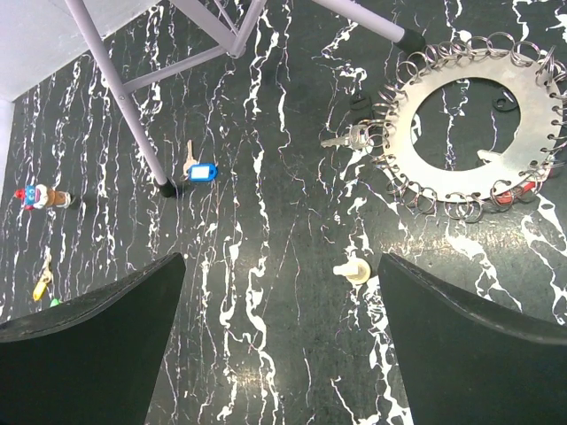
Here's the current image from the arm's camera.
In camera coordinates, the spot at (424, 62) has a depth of 331 millimeters.
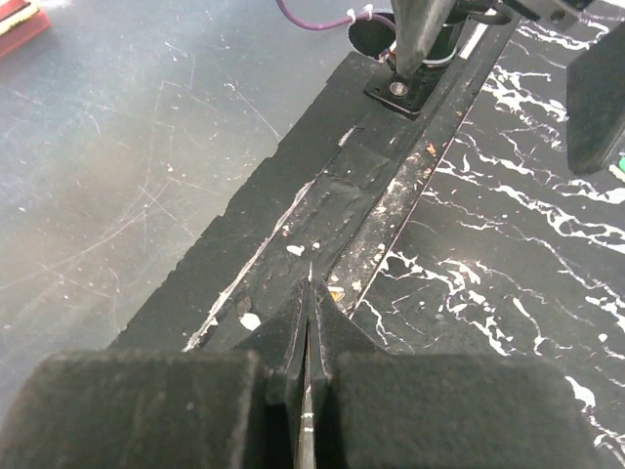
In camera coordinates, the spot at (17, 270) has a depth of 335 millimeters.
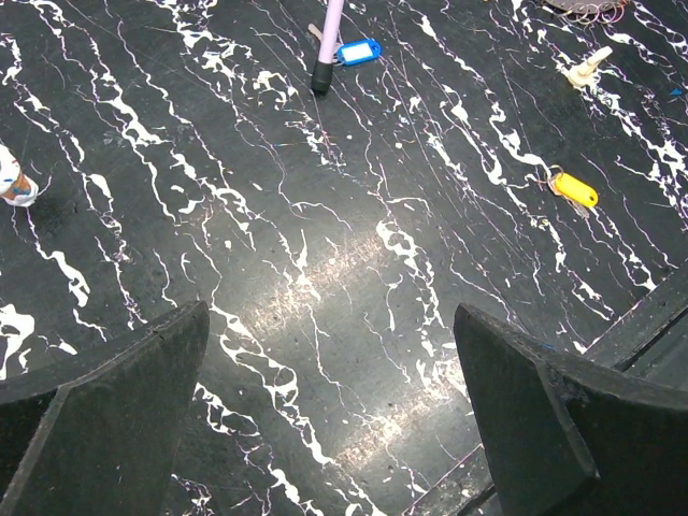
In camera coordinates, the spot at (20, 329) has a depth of 322 millimeters.
